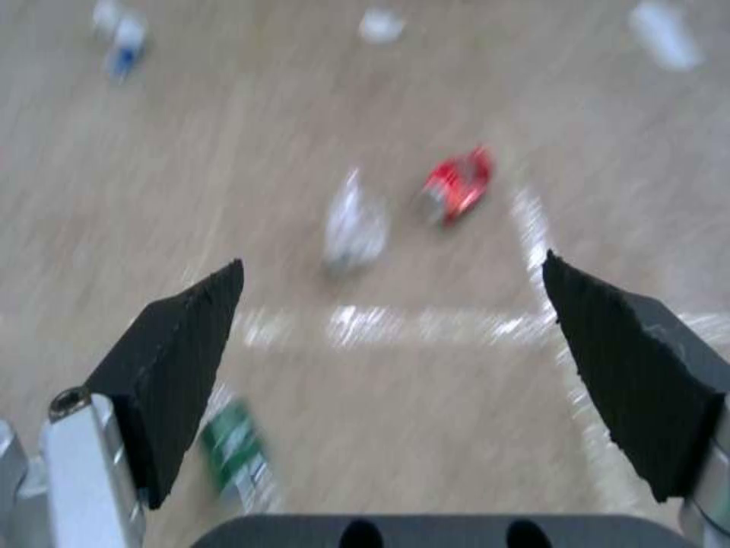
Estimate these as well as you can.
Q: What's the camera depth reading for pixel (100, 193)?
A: 59.6 cm.
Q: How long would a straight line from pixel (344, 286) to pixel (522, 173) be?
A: 36.4 cm.
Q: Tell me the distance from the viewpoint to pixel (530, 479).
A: 42.2 cm.
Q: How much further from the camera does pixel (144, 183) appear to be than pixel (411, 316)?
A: 9.6 cm.
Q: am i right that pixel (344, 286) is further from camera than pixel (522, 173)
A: Nope.
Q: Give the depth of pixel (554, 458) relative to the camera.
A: 43.4 cm.
